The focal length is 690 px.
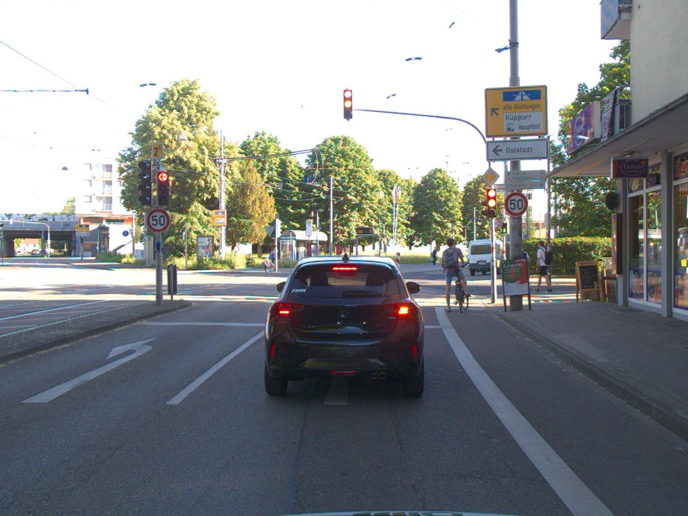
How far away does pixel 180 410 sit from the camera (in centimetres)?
676

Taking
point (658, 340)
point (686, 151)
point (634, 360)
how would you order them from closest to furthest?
point (634, 360)
point (658, 340)
point (686, 151)

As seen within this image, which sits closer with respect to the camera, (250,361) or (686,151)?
(250,361)

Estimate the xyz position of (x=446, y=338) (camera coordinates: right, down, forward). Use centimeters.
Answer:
(182, 135, 1222)

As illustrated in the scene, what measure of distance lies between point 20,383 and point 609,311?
38.4ft

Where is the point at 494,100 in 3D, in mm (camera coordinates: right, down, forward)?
(3809, -3787, 17407)

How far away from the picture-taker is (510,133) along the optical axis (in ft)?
56.9

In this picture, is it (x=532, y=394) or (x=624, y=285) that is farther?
(x=624, y=285)

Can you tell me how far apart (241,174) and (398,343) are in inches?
2324

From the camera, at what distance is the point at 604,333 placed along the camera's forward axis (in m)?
11.4

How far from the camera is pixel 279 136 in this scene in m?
77.7

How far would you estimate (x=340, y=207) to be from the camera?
76.8m

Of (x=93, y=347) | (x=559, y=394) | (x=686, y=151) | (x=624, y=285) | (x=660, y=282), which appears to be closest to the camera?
(x=559, y=394)

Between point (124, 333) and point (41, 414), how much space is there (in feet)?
20.6

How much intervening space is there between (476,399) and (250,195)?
56581mm

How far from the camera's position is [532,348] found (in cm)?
1083

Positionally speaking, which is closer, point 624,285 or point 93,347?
point 93,347

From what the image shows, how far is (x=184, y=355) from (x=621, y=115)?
12.6m

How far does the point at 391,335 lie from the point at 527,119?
1179 centimetres

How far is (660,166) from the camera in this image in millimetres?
14176

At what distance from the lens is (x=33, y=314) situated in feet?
55.3

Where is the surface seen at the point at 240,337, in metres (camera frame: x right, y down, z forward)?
(-1.80, 1.33, 12.23)

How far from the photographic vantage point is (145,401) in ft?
23.2
